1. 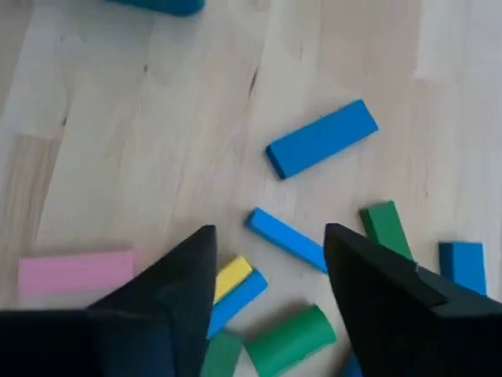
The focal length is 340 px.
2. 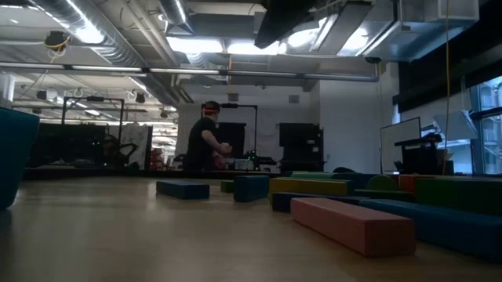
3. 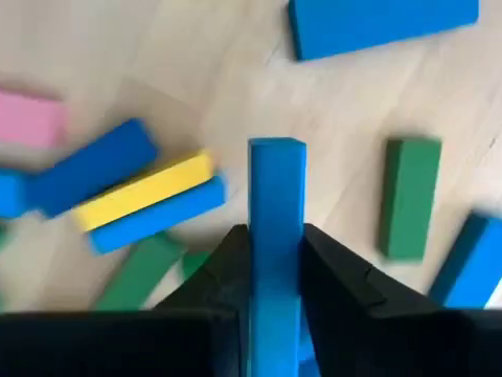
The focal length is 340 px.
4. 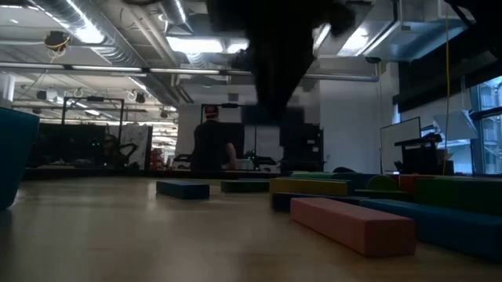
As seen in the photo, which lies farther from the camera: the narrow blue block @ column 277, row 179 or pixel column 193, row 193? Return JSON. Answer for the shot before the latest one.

{"result": "pixel column 193, row 193"}

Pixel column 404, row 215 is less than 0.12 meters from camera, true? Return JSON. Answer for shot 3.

{"result": false}

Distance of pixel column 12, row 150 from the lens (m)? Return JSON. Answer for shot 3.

{"result_m": 0.179}

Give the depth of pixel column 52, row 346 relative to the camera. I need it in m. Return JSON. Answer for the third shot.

{"result_m": 0.035}

